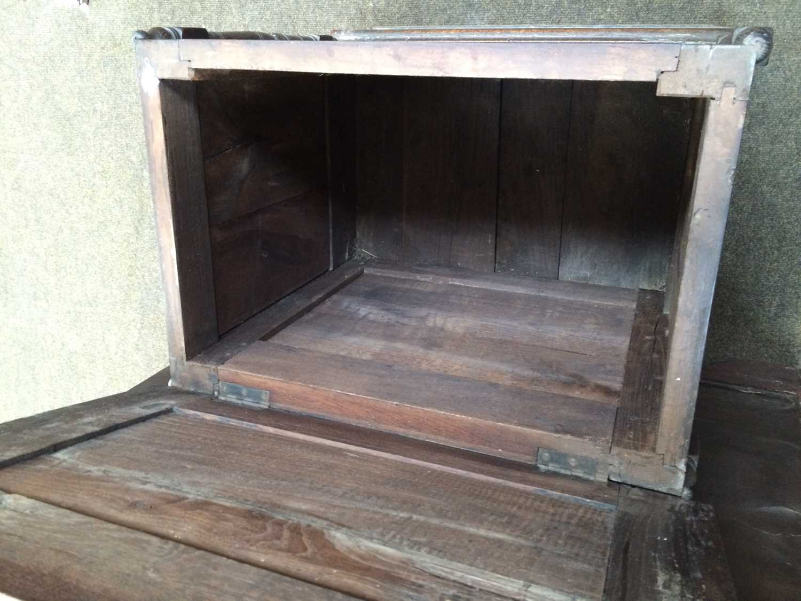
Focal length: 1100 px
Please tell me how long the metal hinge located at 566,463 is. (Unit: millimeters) 59 millimeters.
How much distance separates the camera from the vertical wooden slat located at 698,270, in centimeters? 97 centimeters.
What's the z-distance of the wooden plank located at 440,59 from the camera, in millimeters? 990 millimeters.
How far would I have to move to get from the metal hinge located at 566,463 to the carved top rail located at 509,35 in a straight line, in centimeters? 47 centimeters.
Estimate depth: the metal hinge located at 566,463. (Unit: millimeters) 1064 millimeters.
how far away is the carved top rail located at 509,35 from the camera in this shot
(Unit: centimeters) 121 centimeters.
